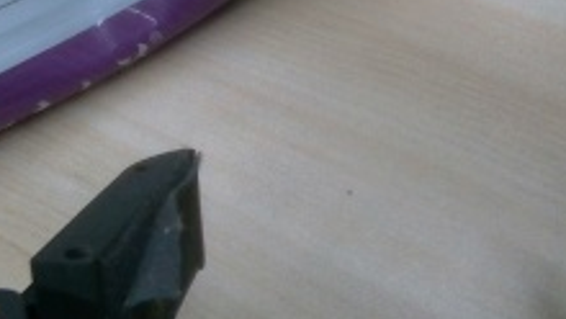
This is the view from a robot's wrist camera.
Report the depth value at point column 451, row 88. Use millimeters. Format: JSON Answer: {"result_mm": 140}
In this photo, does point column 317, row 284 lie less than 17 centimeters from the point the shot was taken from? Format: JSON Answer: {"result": true}
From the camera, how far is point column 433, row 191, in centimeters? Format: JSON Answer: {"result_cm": 12.8}
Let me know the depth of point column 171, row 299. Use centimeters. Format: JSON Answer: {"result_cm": 8.3}
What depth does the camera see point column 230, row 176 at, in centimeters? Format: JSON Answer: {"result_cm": 13.9}
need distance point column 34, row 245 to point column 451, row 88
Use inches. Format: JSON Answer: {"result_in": 4.3}
